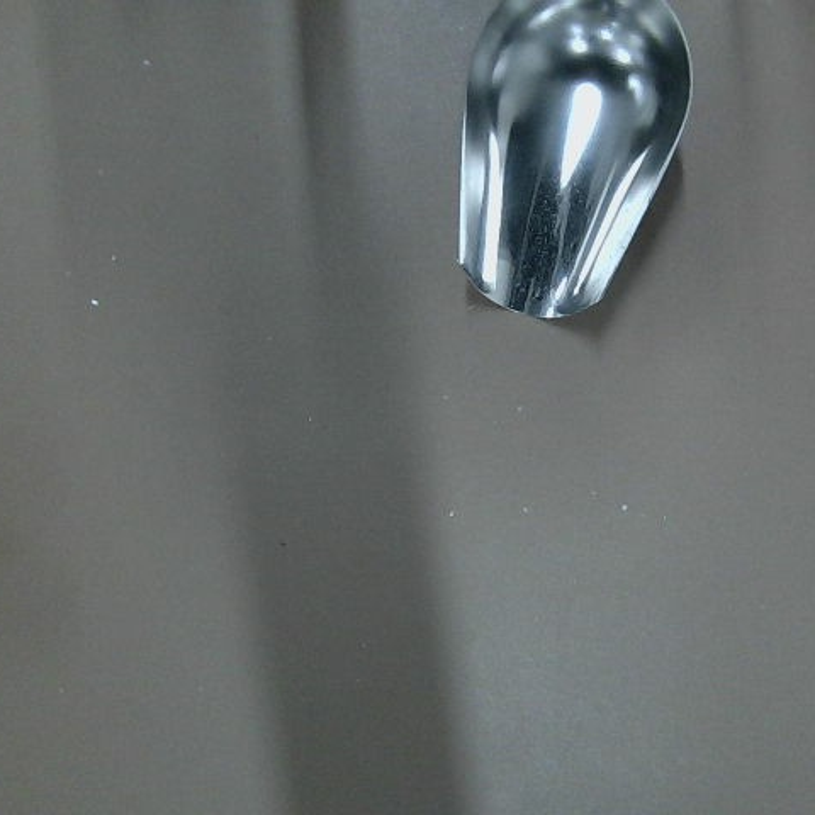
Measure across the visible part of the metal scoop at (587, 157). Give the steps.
Real size ~ 9.2 cm
Edge pixels: (462, 153), (667, 161)
Size in the image = sqrt((667 - 462)**2 + (161 - 153)**2) = 205 px
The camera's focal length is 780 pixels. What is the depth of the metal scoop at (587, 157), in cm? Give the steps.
Depth = focal length * real size / size in the image = 780 * 9.2 / 205 = 35.0 cm
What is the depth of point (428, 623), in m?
0.379
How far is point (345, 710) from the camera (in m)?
0.381
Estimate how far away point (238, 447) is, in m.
0.380
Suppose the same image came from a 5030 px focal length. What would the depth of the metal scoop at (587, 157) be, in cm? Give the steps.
Depth = focal length * real size / size in the image = 5030 * 9.2 / 205 = 225.7 cm
